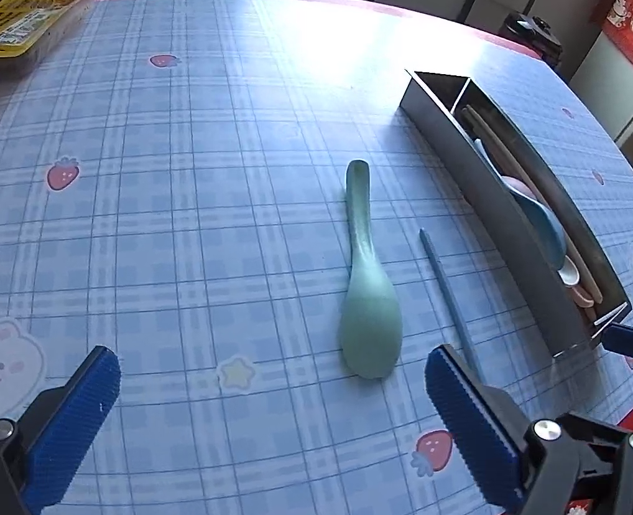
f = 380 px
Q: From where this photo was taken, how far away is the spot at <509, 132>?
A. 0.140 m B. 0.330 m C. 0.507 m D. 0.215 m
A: B
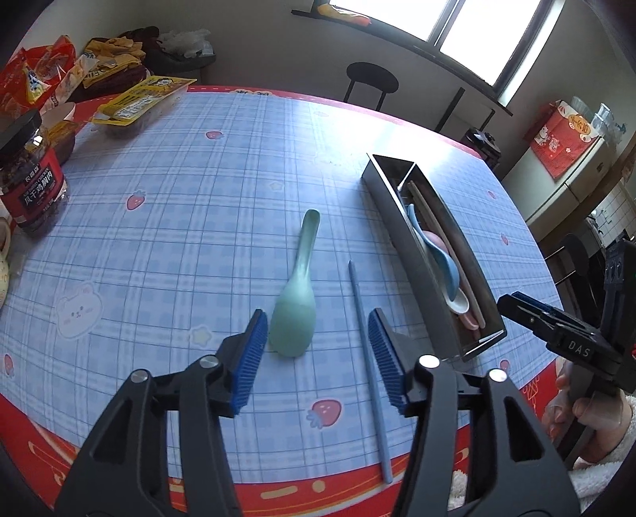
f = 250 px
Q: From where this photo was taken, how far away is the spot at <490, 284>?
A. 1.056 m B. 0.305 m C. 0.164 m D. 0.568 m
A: B
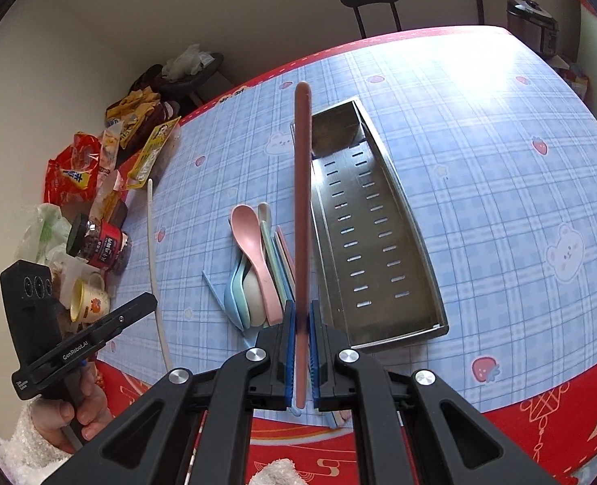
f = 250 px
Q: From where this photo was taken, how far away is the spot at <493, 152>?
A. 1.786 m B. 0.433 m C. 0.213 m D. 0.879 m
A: C
